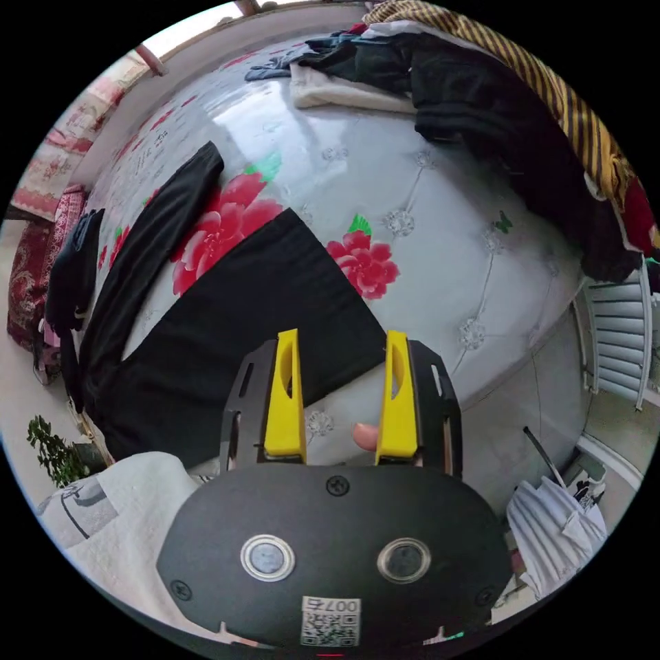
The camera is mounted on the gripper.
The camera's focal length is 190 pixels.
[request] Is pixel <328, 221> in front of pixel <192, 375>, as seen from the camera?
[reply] yes
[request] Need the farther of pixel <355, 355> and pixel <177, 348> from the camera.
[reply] pixel <177, 348>
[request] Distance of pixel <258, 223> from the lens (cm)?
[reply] 19.8
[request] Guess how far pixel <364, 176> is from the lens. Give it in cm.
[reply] 17.7
